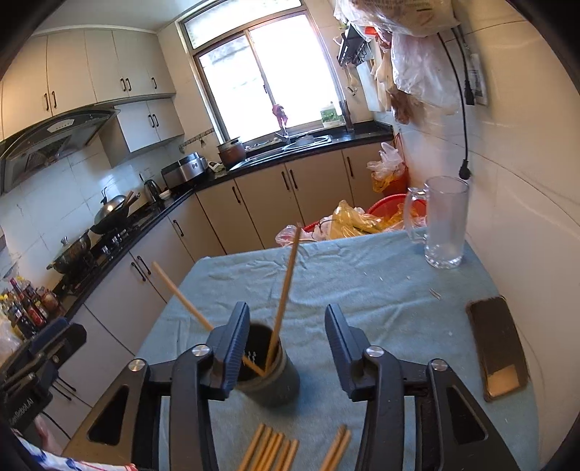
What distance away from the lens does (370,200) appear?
135.3 cm

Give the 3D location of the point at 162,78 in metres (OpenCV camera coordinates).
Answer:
(-1.112, -1.558, 1.324)

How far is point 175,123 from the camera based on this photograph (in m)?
1.65

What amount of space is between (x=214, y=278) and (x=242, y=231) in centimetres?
119.0

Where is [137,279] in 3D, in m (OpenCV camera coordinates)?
(-0.785, 0.153, 0.982)

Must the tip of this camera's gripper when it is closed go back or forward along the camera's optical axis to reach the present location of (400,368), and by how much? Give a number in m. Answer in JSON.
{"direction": "back", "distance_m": 0.064}

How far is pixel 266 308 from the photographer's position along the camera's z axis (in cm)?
39.8

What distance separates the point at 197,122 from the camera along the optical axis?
1.71 m

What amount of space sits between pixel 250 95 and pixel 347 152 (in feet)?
3.71

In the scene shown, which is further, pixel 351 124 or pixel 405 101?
pixel 351 124

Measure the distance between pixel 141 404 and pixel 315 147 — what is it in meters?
1.40

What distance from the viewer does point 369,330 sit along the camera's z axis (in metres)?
0.29

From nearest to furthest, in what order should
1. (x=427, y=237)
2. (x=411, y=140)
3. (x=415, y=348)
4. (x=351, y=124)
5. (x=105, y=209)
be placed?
(x=415, y=348) → (x=427, y=237) → (x=411, y=140) → (x=105, y=209) → (x=351, y=124)

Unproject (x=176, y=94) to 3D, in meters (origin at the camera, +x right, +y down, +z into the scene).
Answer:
(-1.040, -1.485, 1.538)

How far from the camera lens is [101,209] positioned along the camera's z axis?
1.01 meters

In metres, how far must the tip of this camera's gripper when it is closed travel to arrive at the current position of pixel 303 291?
0.28

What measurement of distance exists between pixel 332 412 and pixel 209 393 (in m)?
0.23

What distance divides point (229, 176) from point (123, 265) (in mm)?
898

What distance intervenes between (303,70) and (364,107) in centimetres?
60.8

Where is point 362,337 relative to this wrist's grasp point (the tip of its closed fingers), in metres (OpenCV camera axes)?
(0.033, 0.002, -0.040)

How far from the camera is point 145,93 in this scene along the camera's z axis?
1168 mm

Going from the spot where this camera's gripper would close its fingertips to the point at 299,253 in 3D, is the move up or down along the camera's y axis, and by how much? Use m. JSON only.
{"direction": "up", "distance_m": 0.029}

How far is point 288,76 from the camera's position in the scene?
1463mm

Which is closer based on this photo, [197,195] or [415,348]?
[415,348]

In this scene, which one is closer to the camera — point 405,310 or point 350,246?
point 405,310

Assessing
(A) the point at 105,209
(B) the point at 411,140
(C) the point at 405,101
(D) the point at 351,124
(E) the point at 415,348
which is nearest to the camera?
(E) the point at 415,348

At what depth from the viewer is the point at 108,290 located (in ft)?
2.63
